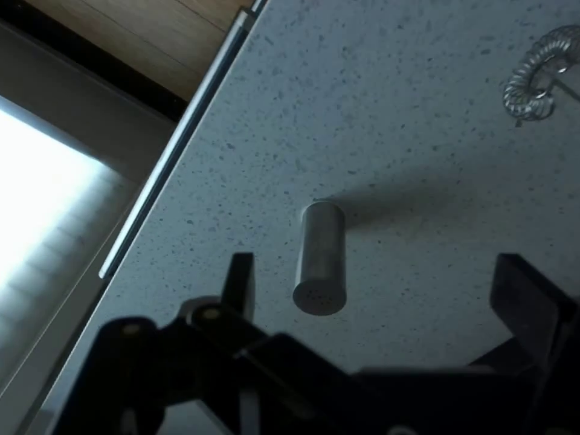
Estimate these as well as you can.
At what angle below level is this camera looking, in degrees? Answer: 54
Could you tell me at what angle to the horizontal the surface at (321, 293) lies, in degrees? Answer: 5
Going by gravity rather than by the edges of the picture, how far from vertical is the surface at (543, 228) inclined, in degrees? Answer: 90
